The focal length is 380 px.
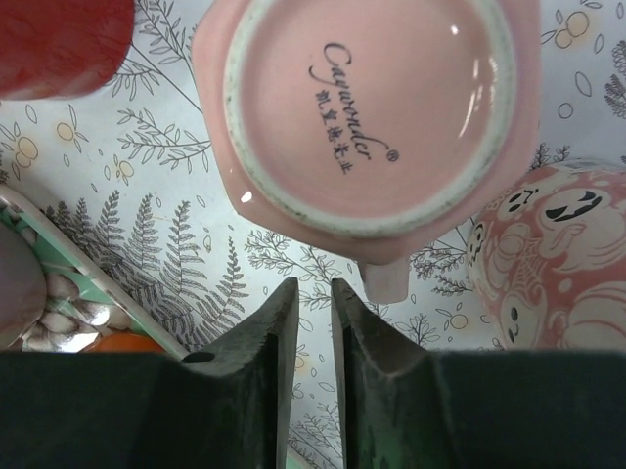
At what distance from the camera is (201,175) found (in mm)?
187

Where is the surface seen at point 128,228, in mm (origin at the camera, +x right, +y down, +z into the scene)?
(-100, -6, 202)

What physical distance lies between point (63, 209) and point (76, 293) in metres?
0.049

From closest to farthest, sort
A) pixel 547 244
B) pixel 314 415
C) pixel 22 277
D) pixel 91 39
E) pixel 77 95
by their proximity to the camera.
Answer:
pixel 547 244 < pixel 91 39 < pixel 77 95 < pixel 22 277 < pixel 314 415

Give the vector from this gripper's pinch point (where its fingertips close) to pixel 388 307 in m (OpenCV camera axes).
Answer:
(0.040, 0.017, 0.054)

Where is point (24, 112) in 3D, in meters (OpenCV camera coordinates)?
(-0.143, -0.061, 0.185)

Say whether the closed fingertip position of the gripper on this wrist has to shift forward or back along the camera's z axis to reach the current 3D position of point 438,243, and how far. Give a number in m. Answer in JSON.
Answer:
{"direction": "forward", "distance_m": 0.038}

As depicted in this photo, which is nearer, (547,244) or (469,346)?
(547,244)

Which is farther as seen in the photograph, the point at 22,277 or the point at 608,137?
the point at 22,277

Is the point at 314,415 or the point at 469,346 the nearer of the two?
the point at 469,346

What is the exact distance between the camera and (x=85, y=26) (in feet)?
0.462

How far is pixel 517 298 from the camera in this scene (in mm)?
128

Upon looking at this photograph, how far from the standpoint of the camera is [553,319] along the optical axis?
0.107m

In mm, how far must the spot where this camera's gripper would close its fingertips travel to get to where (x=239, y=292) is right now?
74

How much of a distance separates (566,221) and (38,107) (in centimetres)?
23.2

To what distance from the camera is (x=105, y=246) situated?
8.19 inches

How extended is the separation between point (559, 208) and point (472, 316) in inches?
3.38

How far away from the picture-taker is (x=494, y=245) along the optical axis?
0.508 ft

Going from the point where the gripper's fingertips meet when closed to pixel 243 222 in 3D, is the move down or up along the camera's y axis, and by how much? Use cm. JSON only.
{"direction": "up", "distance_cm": 2.8}

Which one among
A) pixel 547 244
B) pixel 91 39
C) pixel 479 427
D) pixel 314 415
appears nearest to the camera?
pixel 479 427

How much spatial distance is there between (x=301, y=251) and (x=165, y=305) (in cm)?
8.7

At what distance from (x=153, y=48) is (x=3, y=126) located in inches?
3.57

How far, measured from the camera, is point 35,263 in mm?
205

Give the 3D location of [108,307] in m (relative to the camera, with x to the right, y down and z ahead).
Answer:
(-0.120, 0.039, 0.218)

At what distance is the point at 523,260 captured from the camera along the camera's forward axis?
13.1 cm

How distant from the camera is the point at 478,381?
1.26 inches

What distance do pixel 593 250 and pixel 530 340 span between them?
0.032 m
